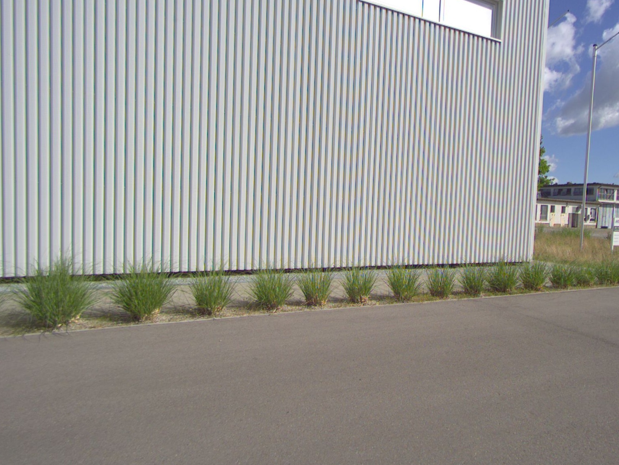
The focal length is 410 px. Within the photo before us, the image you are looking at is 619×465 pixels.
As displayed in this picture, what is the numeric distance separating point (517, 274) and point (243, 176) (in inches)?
216

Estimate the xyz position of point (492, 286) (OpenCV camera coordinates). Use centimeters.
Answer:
(346, 98, 757)

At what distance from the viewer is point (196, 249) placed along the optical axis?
25.0 feet

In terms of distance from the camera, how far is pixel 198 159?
752cm

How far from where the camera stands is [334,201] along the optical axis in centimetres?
868

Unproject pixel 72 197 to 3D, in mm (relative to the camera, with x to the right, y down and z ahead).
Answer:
(-3804, -536, 6830)

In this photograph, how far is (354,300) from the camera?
6152 millimetres

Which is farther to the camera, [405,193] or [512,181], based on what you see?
[512,181]

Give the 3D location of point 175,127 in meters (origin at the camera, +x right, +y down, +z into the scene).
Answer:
(-2.33, -1.76, 7.32)

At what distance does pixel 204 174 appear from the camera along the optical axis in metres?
7.68

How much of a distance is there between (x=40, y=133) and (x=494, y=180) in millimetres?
9810

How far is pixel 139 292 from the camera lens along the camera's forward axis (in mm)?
5016

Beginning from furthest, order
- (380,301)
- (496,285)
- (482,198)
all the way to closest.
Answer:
1. (482,198)
2. (496,285)
3. (380,301)

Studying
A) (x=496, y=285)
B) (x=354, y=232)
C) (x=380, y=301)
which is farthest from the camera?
(x=354, y=232)

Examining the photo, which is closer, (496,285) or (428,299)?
(428,299)

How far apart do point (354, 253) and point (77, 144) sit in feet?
17.9

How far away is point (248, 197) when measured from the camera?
7.96 meters

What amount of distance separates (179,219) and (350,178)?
3575mm

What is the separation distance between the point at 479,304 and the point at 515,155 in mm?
6139

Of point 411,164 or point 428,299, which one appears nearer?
point 428,299

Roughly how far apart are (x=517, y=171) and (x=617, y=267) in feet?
11.0

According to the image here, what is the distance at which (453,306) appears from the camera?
6093 mm

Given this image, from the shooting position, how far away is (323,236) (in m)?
8.65
